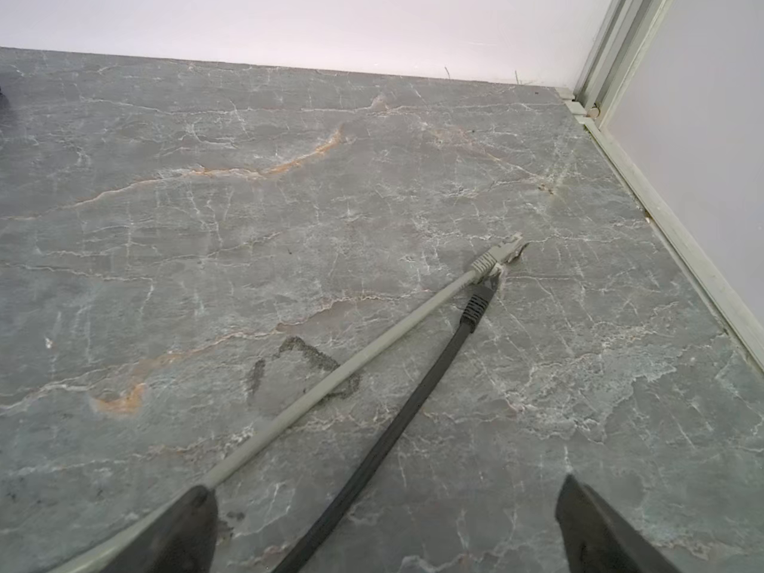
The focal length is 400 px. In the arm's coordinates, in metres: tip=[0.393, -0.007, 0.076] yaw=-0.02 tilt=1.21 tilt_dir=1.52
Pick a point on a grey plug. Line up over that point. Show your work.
Grey plug: at (497, 257)
Going straight down, the gripper lands at: (370, 562)
Offset right in the picture ≈ 0.069 m
Offset up in the picture ≈ 0.134 m
Picture right, in the arm's axes = (cos(yaw), sin(yaw)) = (cos(-0.02), sin(-0.02)) = (1.000, -0.020)
Picture up, in the arm's axes = (-sin(yaw), cos(yaw)) = (0.020, 1.000)
Move = offset right × picture right + offset up × picture up = 0.069 × (1.000, -0.020) + 0.134 × (0.020, 1.000) = (0.072, 0.133) m
Goal = tip + move = (0.393, -0.007) + (0.072, 0.133) = (0.465, 0.126) m
Length of the move = √(0.072² + 0.133²) = 0.151 m
Lined up before moving (within 0.02 m)? 0.151 ≥ 0.02, so no
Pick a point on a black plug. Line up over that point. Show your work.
Black plug: at (479, 303)
Going straight down, the gripper lands at: (370, 562)
Offset right in the picture ≈ 0.054 m
Offset up in the picture ≈ 0.102 m
Picture right, in the arm's axes = (cos(yaw), sin(yaw)) = (cos(-0.02), sin(-0.02)) = (1.000, -0.020)
Picture up, in the arm's axes = (-sin(yaw), cos(yaw)) = (0.020, 1.000)
Move = offset right × picture right + offset up × picture up = 0.054 × (1.000, -0.020) + 0.102 × (0.020, 1.000) = (0.056, 0.101) m
Goal = tip + move = (0.393, -0.007) + (0.056, 0.101) = (0.449, 0.094) m
Length of the move = √(0.056² + 0.101²) = 0.115 m
Lined up before moving (within 0.02 m)? 0.115 ≥ 0.02, so no
